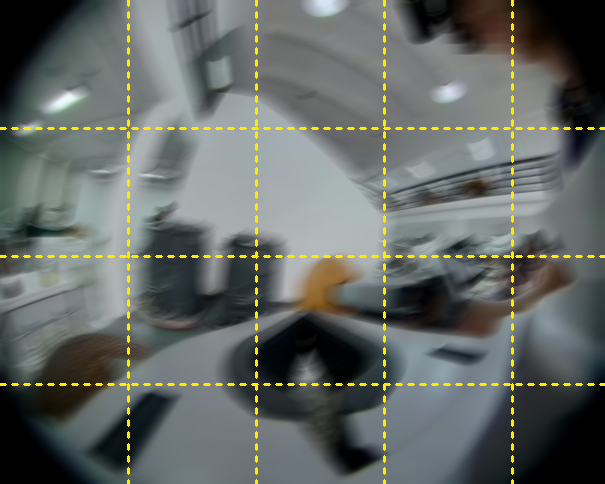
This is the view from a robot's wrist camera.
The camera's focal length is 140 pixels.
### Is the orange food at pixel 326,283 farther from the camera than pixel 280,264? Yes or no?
no

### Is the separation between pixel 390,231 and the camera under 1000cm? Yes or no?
yes

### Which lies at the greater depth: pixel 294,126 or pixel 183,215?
Pixel 294,126, it's more distant.

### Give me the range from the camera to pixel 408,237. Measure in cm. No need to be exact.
Approximately 624cm.

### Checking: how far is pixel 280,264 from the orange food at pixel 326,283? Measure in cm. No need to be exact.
Roughly 193cm in a straight line.

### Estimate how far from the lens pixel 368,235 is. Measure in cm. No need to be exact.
Looks like 250cm.

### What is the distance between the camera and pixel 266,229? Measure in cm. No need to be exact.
I'd estimate 194cm.

